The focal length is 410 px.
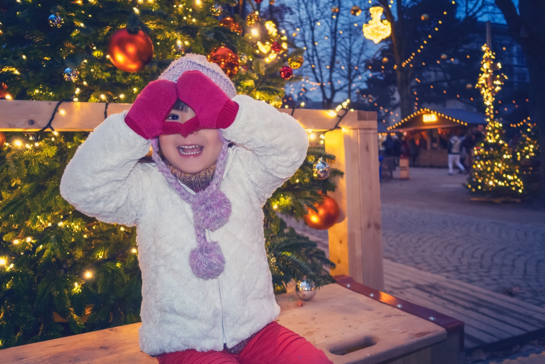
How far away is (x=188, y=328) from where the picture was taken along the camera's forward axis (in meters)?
1.72

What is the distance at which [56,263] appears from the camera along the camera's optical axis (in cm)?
270

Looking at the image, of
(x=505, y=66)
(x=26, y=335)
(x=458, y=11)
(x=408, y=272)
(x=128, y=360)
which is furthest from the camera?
(x=505, y=66)

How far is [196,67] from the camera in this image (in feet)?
6.23

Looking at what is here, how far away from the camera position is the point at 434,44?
24.0 metres

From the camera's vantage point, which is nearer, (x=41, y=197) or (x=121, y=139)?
(x=121, y=139)

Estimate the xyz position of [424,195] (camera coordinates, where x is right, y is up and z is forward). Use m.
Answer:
(4.58, -0.41, 12.41)

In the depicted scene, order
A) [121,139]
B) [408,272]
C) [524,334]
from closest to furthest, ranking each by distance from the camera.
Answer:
[121,139] < [524,334] < [408,272]

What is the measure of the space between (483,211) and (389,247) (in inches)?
161

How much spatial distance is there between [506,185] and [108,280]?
1035cm

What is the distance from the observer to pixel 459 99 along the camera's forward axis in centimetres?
2916

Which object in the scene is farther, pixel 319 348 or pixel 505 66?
pixel 505 66

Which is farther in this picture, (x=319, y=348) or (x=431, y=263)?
(x=431, y=263)

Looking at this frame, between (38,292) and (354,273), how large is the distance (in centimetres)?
234

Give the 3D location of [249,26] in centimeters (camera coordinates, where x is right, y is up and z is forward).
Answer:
(-20, 135, 357)

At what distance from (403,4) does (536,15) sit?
17417 millimetres

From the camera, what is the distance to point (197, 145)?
1849 millimetres

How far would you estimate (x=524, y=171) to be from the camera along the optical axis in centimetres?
1046

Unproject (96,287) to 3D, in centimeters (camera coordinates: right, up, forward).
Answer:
(-116, -70, 272)

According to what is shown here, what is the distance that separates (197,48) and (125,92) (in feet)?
1.99

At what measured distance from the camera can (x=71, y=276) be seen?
8.09 feet

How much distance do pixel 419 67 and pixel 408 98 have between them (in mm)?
4615

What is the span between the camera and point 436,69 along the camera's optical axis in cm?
3061
